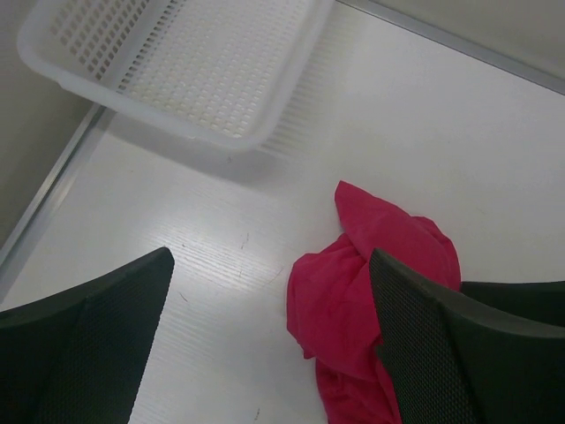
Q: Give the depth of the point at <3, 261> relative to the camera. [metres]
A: About 0.384 m from the camera.
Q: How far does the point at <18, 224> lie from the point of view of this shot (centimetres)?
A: Depth: 39.6 cm.
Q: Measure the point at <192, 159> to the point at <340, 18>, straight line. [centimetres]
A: Estimated: 28.9 cm.
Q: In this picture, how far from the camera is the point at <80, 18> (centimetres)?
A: About 36.9 cm from the camera.
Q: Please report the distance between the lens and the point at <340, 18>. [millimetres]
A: 482 mm.
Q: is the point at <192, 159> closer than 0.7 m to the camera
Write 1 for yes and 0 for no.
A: 1
